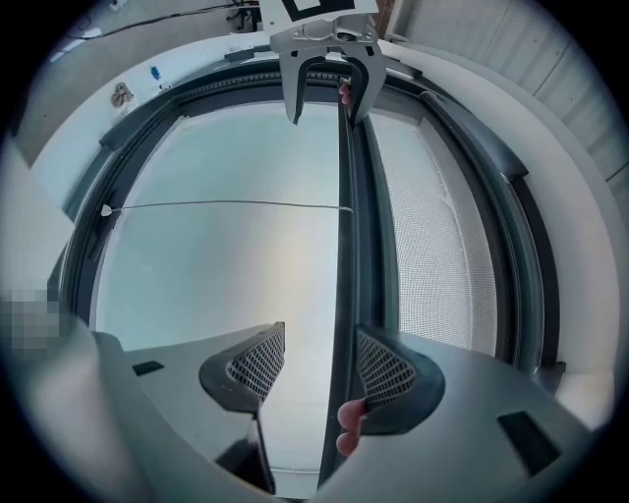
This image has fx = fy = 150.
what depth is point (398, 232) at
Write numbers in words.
eight inches
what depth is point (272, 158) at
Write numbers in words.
nine inches
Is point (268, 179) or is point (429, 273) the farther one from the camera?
point (268, 179)
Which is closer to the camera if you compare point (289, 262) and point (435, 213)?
point (289, 262)
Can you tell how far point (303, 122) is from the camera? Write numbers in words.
eleven inches
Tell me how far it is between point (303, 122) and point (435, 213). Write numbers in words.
thirteen inches
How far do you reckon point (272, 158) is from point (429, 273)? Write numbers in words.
thirteen inches
